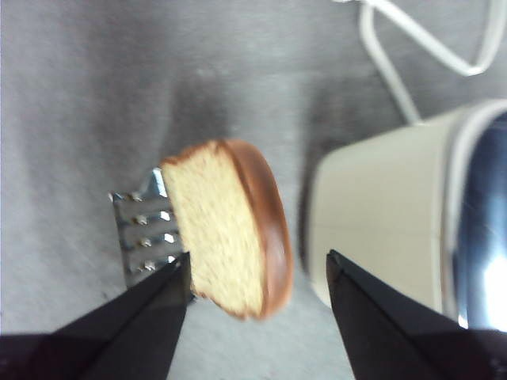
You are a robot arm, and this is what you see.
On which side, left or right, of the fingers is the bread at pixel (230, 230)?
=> Left
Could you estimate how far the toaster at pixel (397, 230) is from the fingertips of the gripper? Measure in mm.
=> 113mm
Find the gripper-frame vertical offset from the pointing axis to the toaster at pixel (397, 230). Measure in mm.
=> 23mm down
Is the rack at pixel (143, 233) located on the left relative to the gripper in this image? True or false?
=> True
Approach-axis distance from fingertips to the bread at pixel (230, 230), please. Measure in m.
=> 0.071m
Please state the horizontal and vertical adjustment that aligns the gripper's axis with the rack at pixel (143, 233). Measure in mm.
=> 97mm left, 67mm down
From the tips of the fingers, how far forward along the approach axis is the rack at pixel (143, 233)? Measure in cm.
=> 16.2cm
